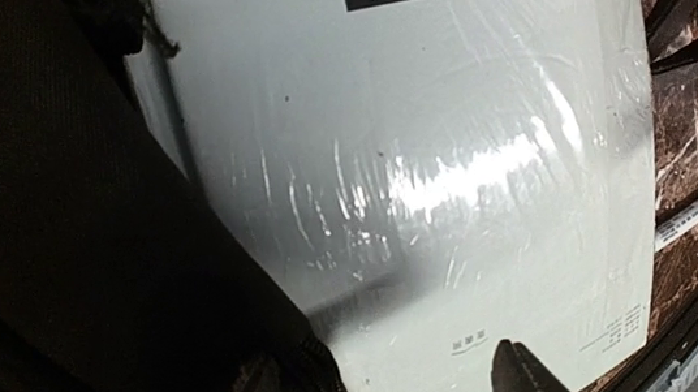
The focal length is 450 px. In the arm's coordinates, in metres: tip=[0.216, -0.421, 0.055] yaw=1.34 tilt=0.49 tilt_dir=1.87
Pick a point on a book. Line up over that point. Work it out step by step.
Book: pixel (400, 117)
Going straight down, the gripper lands at: (354, 326)
Offset right in the picture ≈ 0.013 m
Offset up in the picture ≈ 0.054 m
Picture right, in the arm's axes = (cos(yaw), sin(yaw)) = (cos(1.34), sin(1.34)) = (0.229, 0.973)
Picture up, in the arm's axes = (-sin(yaw), cos(yaw)) = (-0.973, 0.229)
Move = offset right × picture right + offset up × picture up = 0.013 × (0.229, 0.973) + 0.054 × (-0.973, 0.229) = (-0.050, 0.025) m
New position = tip + move = (0.216, -0.421) + (-0.050, 0.025) = (0.166, -0.396) m
Length of the move = √((-0.050)² + 0.025²) = 0.056 m
Lined up before moving (within 0.02 m)? 0.056 ≥ 0.02, so no
